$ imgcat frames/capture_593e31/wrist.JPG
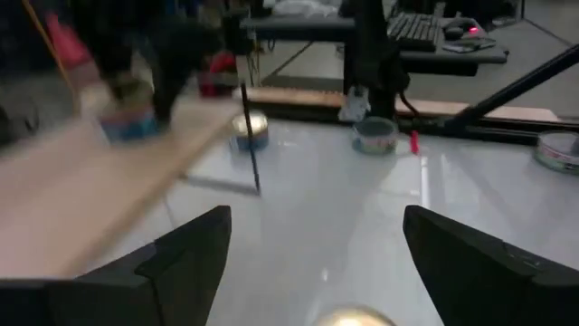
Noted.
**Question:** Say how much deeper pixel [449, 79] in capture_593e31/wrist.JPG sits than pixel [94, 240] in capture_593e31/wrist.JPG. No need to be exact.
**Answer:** 67 cm

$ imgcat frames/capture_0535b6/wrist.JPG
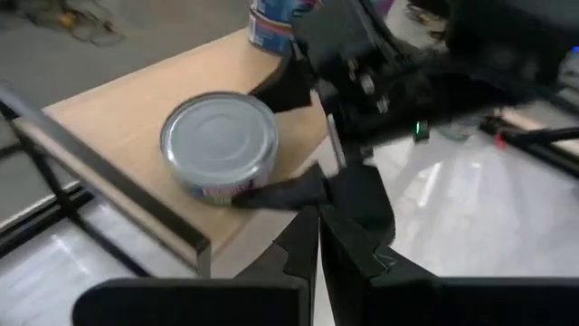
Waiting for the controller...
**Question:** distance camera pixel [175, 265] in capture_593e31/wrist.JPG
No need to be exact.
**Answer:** 7 cm

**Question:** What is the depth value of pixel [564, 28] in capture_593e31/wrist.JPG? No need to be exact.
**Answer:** 359 cm

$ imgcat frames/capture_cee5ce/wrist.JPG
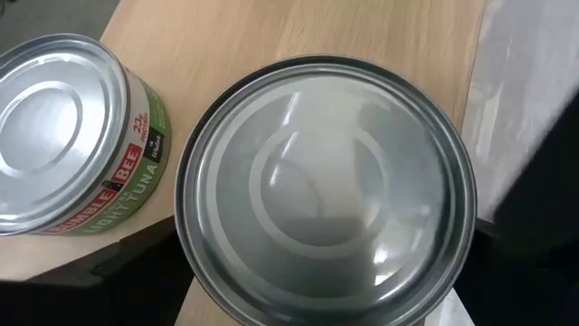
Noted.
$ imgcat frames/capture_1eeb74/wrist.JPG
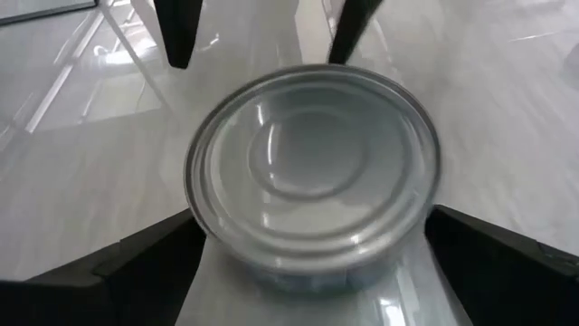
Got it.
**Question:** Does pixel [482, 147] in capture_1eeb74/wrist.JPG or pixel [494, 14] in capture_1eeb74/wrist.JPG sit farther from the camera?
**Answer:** Pixel [494, 14] in capture_1eeb74/wrist.JPG

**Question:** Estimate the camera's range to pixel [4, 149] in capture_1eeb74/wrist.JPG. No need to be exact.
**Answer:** 17 cm

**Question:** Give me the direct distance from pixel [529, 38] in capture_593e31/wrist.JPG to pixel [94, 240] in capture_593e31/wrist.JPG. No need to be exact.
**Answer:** 467 cm

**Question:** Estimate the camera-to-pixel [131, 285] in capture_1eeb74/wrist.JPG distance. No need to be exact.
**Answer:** 6 cm

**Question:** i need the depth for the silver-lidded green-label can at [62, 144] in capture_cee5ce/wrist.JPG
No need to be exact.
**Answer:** 10 cm

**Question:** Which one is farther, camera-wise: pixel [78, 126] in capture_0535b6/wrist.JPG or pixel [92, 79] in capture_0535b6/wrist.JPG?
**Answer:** Pixel [92, 79] in capture_0535b6/wrist.JPG

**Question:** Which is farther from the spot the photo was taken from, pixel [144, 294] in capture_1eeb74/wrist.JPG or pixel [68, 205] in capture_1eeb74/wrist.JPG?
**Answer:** Pixel [68, 205] in capture_1eeb74/wrist.JPG

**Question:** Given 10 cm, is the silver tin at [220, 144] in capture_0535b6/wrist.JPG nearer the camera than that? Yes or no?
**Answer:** No

